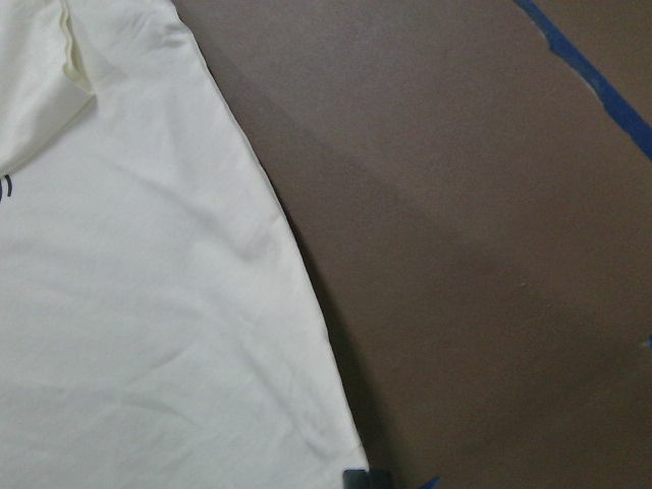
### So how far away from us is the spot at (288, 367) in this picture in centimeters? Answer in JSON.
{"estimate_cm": 24.2}

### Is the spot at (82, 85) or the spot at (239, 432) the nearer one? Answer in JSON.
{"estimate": "spot at (239, 432)"}

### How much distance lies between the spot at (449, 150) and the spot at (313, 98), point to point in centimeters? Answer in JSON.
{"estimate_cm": 8.1}

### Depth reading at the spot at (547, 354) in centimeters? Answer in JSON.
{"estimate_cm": 22.6}

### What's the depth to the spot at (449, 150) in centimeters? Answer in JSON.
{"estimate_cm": 24.5}

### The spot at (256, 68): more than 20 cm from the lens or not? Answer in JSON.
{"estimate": true}

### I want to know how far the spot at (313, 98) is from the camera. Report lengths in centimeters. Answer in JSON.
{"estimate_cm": 26.5}

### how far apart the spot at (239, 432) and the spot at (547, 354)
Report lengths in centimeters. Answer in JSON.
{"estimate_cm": 16.4}

